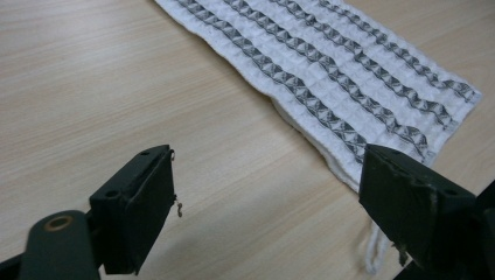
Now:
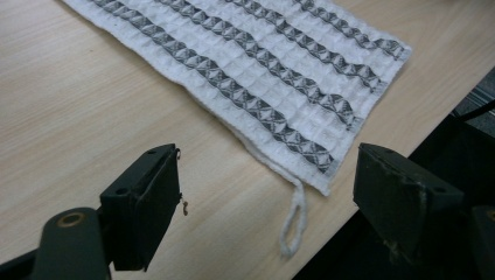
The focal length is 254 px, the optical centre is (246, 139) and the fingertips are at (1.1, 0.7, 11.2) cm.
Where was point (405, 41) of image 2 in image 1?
[473, 85]
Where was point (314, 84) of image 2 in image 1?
[392, 114]
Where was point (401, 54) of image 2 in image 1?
[471, 97]
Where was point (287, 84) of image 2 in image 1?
[367, 111]
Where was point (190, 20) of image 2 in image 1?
[275, 37]
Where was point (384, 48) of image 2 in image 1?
[456, 89]
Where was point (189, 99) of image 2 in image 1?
[273, 111]
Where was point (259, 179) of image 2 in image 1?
[339, 197]
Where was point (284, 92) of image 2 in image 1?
[365, 118]
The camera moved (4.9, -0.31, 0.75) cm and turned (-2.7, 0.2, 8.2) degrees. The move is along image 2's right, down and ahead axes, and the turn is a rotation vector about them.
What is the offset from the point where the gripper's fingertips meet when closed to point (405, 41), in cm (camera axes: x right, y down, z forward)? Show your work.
Same point in image 1: (473, 85)
Lens distortion: small
With the camera's turn undone = (473, 85) rotated by (2.7, -0.2, -8.2) degrees = (464, 40)
Shift in x = 464 − 405 = 59 px
Pixels from centre = 464 − 246 = 218 px
Depth = (focal length × move right − pixels from centre × move ahead) / shift = (254 × 4.9 − 218 × 0.75) / 59 = (1244.6 − 163.5) / 59 = 1081.1 / 59 = 18.3 cm
Right of the camera ≈ 11.6 cm
Down from the camera ≈ -7.2 cm
From the fingertips = (right, down, depth) − fingertips = (11.6, -7.2, 18.3) − (1.1, 0.7, 11.2) = (10.5, -7.9, 7.1) cm
Would closing now pinch that exact spot? no
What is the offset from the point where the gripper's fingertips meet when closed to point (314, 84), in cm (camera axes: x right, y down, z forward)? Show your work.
Same point in image 1: (392, 114)
Lens distortion: small
With the camera's turn undone = (392, 114) rotated by (2.7, -0.2, -8.2) degrees = (386, 81)
Shift in x = 386 − 314 = 72 px
Pixels from centre = 386 − 246 = 140 px
Depth = (focal length × move right − pixels from centre × move ahead) / shift = (254 × 4.9 − 140 × 0.75) / 72 = (1244.6 − 105) / 72 = 1139.6 / 72 = 15.8 cm
Right of the camera = (x − centre x) × depth / focal length = (314 − 246) × 15.8 / 254 = 4.2 cm
Down from the camera = (y − centre y) × depth / focal length = (84 − 139) × 15.8 / 254 = -3.4 cm
From the fingertips = (right, down, depth) − fingertips = (4.2, -3.4, 15.8) − (1.1, 0.7, 11.2) = (3.1, -4.1, 4.6) cm
Would closing now pinch that exact spot? no
